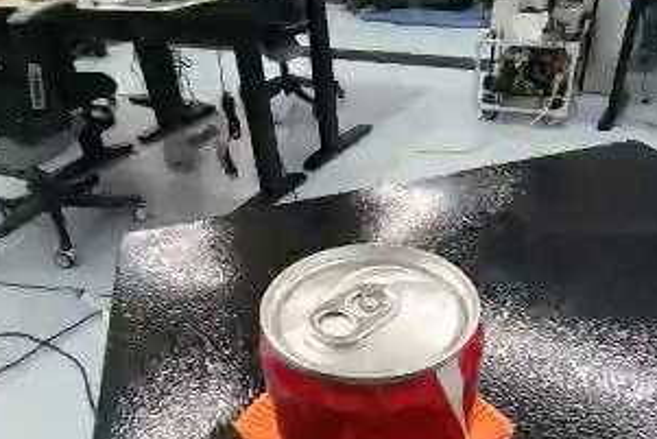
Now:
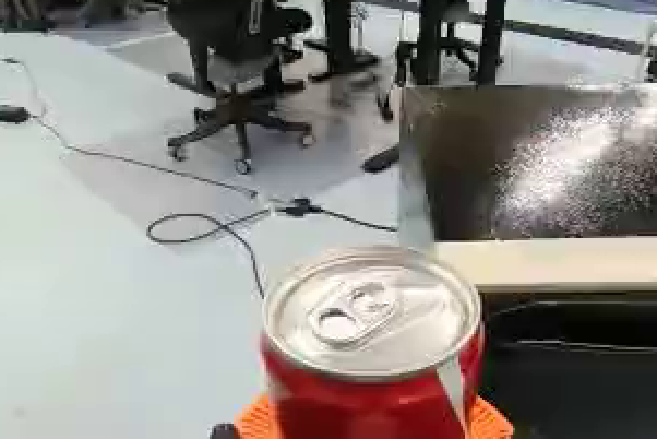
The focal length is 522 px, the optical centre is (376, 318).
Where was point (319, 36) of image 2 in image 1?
[141, 91]
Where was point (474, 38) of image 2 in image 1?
[309, 74]
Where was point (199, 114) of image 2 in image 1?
[3, 204]
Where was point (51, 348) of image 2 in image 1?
out of view
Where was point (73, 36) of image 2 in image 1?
out of view
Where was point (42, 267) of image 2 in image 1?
out of view
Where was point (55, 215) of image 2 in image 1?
out of view
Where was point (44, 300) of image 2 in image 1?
out of view
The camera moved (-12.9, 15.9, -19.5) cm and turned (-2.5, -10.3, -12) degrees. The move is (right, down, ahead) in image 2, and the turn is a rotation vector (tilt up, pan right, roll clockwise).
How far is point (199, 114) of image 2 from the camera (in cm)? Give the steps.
In image 1: (3, 204)
Lens distortion: small
Without the rotation = (3, 204) rotated by (2.5, 10.3, 12) degrees = (156, 133)
Shift in x = 156 - 199 = -43 px
Pixels from centre = 156 - 376 = -220 px
Depth = (focal length × move right - pixels from centre × move ahead) / shift = (522 × (-12.9) - (-220) × (-19.5)) / (-43) = (-6733.8 - 4290) / (-43) = -11023.8 / (-43) = 256.4 cm
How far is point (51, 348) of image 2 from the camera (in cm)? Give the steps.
In image 1: out of view, so can't triangulate
Depth ≈ 140.7 cm
